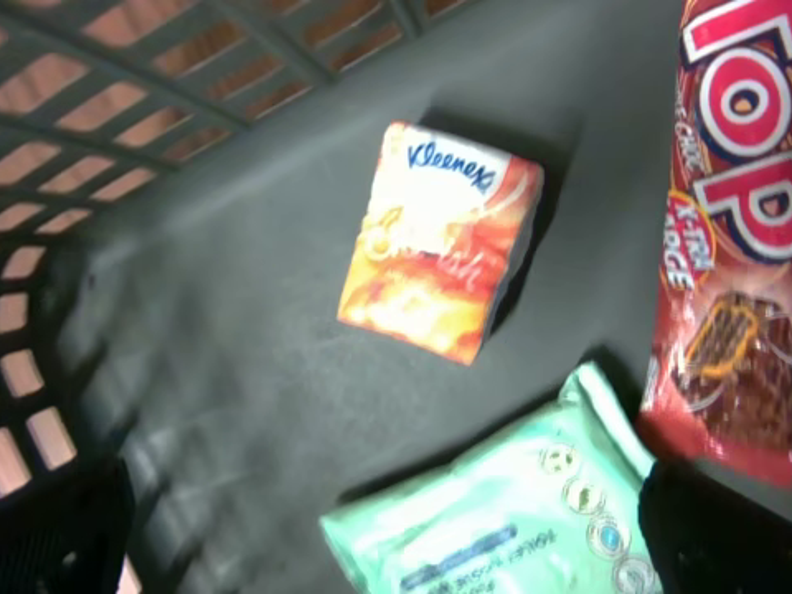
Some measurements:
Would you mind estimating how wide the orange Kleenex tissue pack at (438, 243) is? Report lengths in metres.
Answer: approximately 0.054 m
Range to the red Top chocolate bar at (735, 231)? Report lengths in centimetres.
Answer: approximately 16.9 cm
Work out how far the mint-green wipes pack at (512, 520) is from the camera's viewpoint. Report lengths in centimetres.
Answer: approximately 18.7 cm
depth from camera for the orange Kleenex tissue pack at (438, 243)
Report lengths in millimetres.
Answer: approximately 174 mm
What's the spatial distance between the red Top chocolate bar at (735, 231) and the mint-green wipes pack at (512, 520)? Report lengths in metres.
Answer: approximately 0.121 m
